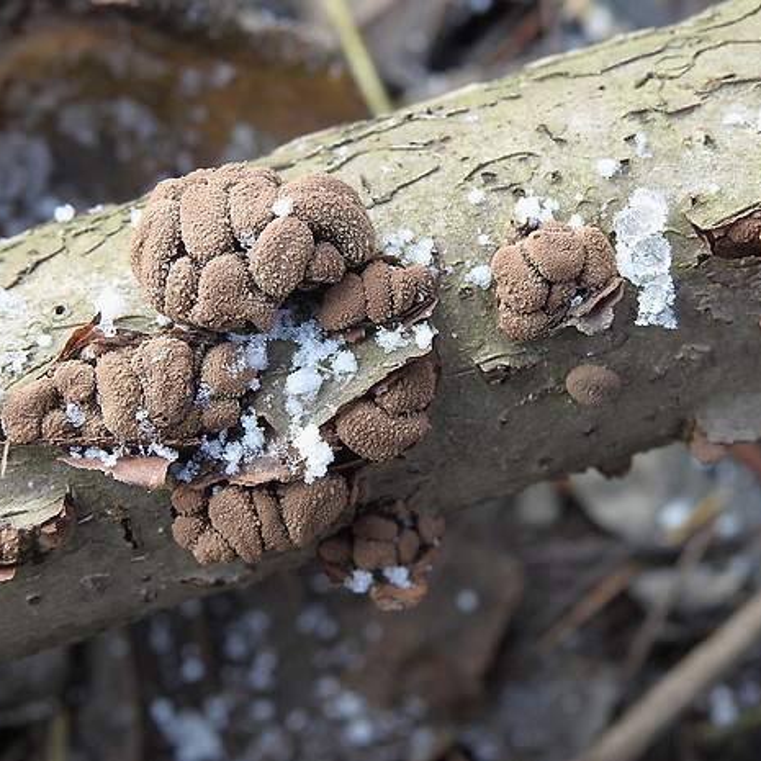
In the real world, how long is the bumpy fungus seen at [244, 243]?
About 2cm.
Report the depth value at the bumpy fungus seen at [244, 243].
About 10cm.
